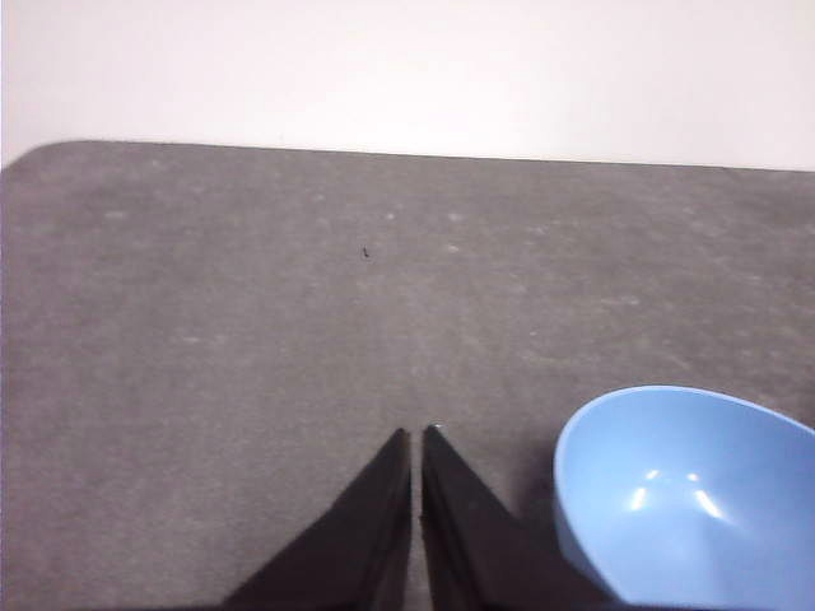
The blue bowl seen at (693, 503) — how much sideways and how much up or down to line up (centimeters)?
In the plane normal to the approach direction, the tool must move to align with the blue bowl seen at (693, 503) by 12.7 cm to the right and 11.0 cm down.

How far in the gripper's pointing direction does the blue bowl seen at (693, 503) lie beyond the fingertips (centimeters)?
The remaining forward travel before the fingers are even with the blue bowl seen at (693, 503) is 11.6 cm.

